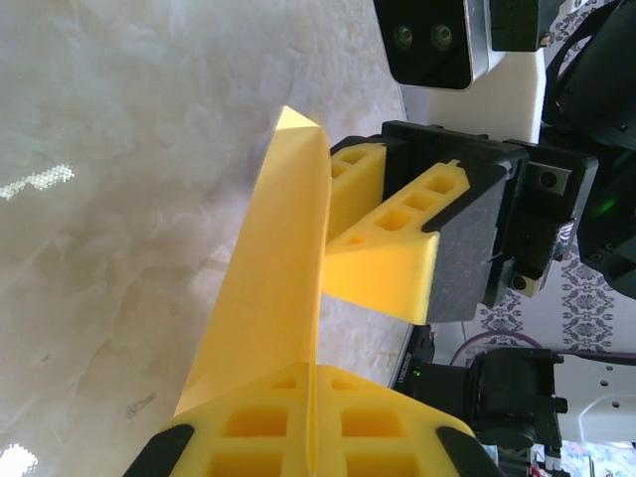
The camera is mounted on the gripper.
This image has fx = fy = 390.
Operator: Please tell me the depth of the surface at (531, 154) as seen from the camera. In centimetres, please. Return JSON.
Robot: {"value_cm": 13.9}
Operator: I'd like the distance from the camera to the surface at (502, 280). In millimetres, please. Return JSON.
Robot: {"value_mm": 150}
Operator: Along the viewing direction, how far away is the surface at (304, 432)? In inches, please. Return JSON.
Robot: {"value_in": 2.4}
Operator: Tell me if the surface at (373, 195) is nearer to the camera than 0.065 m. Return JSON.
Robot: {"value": false}
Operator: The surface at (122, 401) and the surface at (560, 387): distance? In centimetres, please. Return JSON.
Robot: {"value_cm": 35.1}
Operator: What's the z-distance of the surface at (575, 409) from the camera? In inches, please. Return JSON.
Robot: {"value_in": 12.9}
